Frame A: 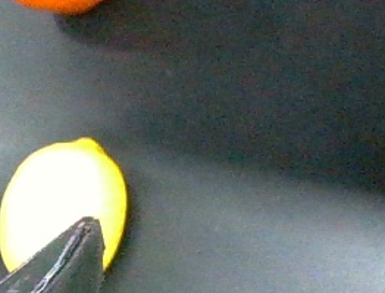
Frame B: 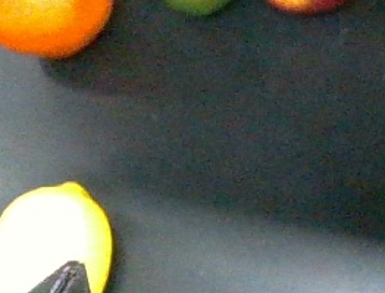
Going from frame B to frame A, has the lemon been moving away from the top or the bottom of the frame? the bottom
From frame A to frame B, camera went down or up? up
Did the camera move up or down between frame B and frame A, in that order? down
